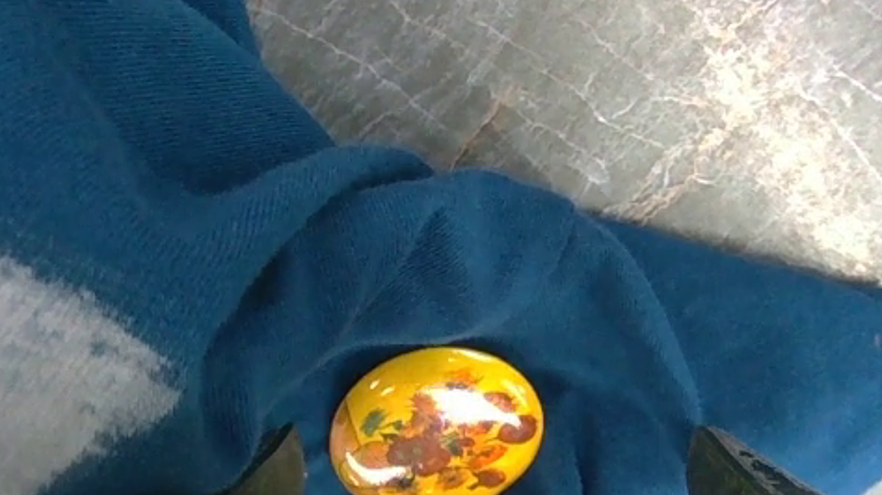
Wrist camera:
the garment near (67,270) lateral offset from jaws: 1.8 inches to the left
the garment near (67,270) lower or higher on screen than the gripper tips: higher
